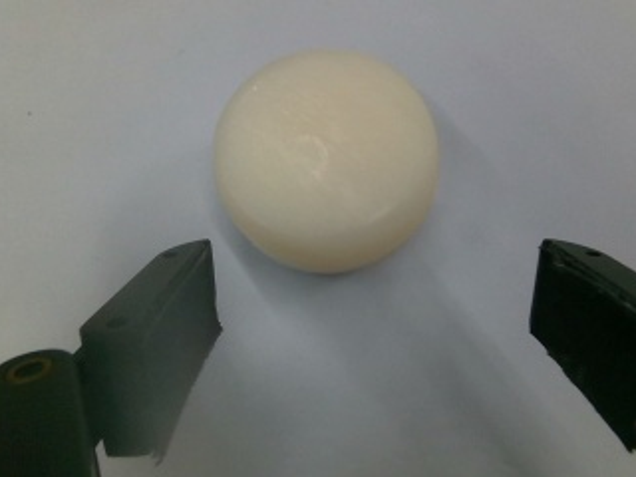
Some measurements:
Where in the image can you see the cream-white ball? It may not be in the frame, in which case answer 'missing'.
(328, 158)

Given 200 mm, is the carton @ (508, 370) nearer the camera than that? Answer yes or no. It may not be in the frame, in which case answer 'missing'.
missing

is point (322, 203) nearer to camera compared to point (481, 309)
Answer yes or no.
yes

